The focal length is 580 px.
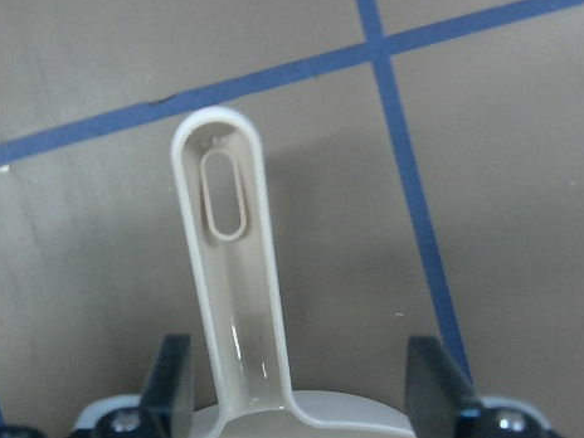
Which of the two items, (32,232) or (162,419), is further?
(32,232)

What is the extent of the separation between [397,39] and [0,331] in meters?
0.260

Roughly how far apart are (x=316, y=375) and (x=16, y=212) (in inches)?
7.21

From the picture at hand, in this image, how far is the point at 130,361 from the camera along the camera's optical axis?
306 millimetres

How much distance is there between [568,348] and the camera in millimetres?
334

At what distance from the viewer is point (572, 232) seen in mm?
331

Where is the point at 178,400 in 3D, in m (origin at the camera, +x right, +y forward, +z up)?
(-0.023, 0.116, -0.037)

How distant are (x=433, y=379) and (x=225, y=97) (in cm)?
21.3

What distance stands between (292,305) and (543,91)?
0.178 m

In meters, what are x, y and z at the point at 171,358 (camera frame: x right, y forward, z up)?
(-0.028, 0.132, -0.032)

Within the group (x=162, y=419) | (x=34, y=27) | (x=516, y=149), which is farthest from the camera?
(x=516, y=149)

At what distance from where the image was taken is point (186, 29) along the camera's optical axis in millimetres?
302

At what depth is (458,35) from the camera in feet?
1.039

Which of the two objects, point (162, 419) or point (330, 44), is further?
point (330, 44)

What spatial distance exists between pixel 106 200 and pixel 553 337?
0.257 metres

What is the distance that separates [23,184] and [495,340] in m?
0.269

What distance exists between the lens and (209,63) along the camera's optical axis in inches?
11.94

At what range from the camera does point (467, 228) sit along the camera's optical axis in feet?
1.062

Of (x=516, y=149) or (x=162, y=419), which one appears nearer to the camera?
(x=162, y=419)

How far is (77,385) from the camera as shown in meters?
0.304

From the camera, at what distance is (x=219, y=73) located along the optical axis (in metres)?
0.304

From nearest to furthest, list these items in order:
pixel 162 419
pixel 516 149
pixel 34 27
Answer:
pixel 162 419 < pixel 34 27 < pixel 516 149

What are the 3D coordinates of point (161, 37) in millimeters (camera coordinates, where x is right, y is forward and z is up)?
(-68, 301, 94)
